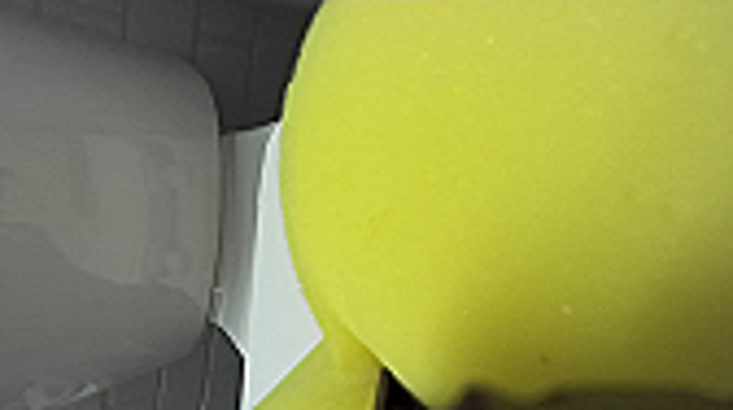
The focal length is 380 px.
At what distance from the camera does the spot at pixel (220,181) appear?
0.396 meters
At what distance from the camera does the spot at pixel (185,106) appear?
0.374 meters
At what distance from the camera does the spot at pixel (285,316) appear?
0.271 meters
